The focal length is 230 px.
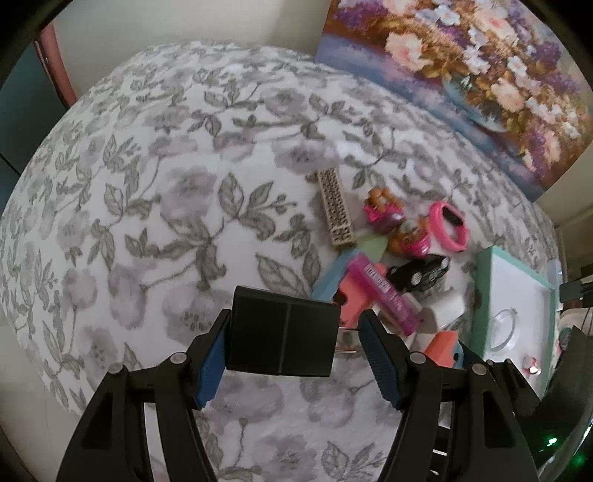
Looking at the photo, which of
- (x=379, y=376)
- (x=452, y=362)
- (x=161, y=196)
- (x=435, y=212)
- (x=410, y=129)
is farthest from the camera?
(x=410, y=129)

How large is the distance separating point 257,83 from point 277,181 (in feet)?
0.645

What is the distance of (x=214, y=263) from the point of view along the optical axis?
0.190 metres

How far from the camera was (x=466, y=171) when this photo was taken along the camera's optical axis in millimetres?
277

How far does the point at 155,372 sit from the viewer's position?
0.061m

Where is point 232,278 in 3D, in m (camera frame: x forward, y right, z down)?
(0.189, -0.054, 0.020)

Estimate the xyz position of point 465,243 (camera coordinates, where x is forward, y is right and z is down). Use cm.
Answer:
(21.9, 20.6, -1.4)

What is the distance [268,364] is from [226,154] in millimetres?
213

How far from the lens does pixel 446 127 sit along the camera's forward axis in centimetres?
30.8

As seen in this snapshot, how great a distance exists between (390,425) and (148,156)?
39.8 cm

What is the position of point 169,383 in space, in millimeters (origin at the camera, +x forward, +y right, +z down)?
(57, -41, 42)

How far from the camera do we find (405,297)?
17.3cm

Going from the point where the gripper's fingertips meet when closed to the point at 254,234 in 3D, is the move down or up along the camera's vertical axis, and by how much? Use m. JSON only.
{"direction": "up", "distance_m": 0.053}

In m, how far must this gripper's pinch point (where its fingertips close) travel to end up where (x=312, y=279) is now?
0.070

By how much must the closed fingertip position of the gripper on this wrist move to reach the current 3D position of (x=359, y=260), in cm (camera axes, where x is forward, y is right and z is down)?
(4.6, 5.1, -3.0)

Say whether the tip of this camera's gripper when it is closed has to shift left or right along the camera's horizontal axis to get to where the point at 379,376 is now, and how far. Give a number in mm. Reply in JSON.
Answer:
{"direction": "right", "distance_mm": 35}

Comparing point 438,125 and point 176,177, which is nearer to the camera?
point 176,177

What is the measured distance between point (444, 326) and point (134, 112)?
47.8 cm

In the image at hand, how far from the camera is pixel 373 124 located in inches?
10.59

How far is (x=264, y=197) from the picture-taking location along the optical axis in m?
0.215

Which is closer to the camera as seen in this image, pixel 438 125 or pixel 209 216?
pixel 209 216

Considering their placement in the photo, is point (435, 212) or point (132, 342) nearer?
point (132, 342)

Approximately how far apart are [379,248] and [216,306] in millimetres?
156

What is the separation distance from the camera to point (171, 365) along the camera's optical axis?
0.066m

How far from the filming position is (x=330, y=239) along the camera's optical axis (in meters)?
0.211

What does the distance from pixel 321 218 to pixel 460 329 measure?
205mm

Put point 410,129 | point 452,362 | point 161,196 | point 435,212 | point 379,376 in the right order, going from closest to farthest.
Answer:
point 379,376 < point 452,362 < point 161,196 < point 435,212 < point 410,129
